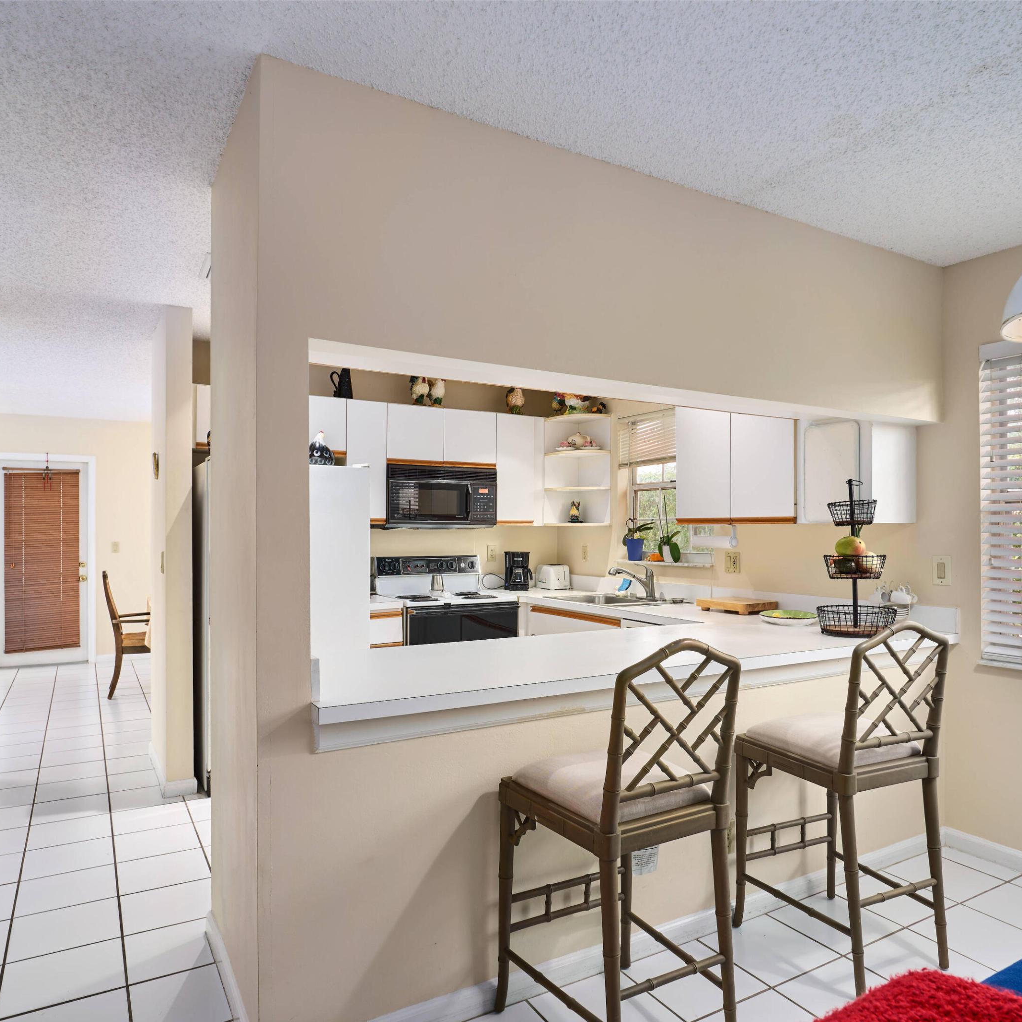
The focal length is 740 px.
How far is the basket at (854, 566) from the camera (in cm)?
315.4
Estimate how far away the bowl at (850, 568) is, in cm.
315.4
